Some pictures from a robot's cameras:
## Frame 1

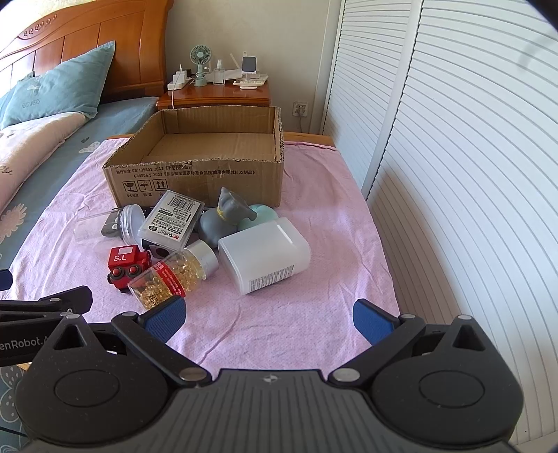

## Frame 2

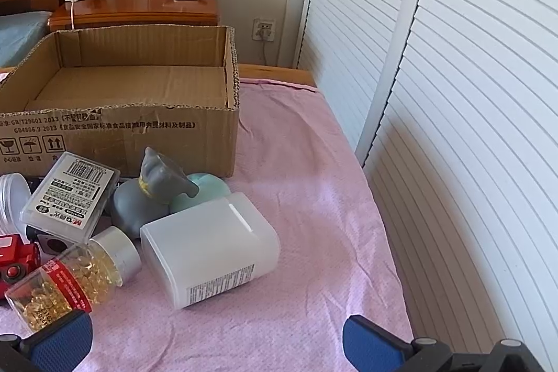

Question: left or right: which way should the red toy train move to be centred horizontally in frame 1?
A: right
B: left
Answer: A

